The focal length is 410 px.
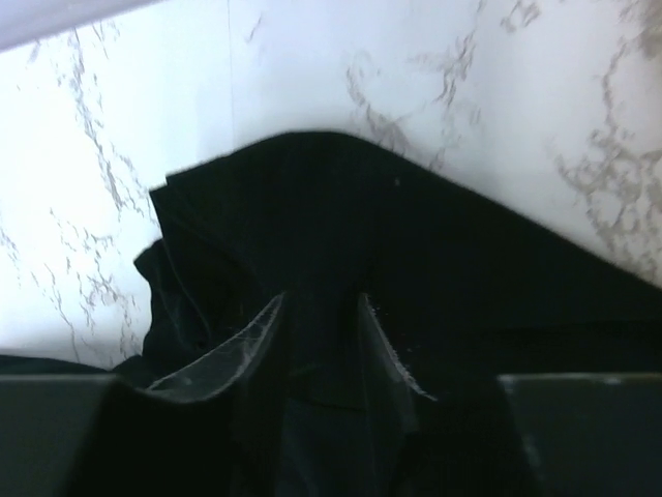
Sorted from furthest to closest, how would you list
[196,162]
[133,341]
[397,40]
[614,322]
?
[133,341] → [196,162] → [397,40] → [614,322]

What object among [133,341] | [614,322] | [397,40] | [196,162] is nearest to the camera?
[614,322]

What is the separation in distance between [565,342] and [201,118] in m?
0.178

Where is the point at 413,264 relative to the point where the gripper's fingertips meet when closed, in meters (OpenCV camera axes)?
(0.034, -0.015, 0.004)

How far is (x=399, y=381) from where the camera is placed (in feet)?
0.253

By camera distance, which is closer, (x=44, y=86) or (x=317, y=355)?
(x=317, y=355)

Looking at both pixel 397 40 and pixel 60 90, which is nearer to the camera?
pixel 397 40

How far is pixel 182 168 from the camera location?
7.77 inches

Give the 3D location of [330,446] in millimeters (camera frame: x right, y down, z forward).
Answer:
(1, 81, 165)

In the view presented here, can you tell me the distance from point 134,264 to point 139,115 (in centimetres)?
7.7

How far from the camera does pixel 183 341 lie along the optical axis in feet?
0.631

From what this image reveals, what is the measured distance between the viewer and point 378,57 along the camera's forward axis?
159 millimetres

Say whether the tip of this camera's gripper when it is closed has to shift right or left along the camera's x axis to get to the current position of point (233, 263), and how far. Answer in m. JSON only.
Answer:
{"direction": "left", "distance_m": 0.041}

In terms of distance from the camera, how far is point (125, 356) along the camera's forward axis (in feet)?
0.714

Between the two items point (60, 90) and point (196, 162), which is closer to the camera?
point (196, 162)

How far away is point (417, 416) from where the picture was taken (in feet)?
0.203

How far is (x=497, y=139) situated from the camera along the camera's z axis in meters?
0.145

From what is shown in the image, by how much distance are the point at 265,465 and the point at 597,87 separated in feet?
0.503

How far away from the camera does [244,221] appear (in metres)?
0.177

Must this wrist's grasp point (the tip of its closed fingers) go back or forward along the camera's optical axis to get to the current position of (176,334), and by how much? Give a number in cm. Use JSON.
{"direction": "forward", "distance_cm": 4.9}

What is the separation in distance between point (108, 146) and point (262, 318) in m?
0.157

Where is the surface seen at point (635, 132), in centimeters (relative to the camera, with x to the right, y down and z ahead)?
(9.9, -3.8, 12.9)

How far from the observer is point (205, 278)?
0.187 meters

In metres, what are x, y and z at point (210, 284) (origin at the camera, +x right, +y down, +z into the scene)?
(-0.055, 0.016, 0.186)

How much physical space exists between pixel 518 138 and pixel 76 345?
0.250m

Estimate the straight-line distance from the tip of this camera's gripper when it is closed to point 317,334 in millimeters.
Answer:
22

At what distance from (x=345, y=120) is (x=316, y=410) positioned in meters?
0.120
